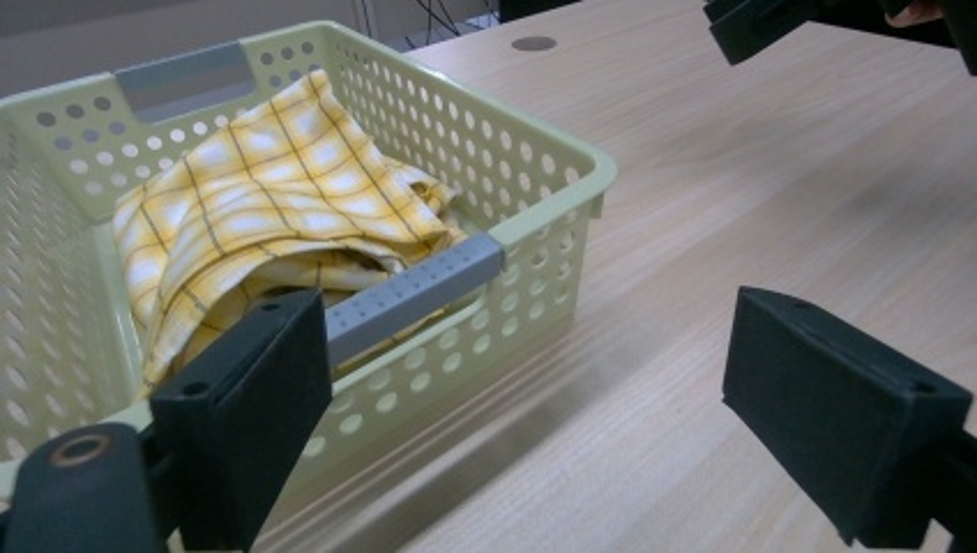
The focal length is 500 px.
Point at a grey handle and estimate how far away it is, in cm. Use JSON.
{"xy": [365, 319], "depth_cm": 13.9}
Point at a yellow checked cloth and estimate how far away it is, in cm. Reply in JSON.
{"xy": [282, 210], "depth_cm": 22.8}
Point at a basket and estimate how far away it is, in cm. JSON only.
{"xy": [100, 130], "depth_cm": 31.3}
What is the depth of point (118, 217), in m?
0.277
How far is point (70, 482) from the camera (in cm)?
5.3
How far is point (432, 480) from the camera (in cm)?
18.9
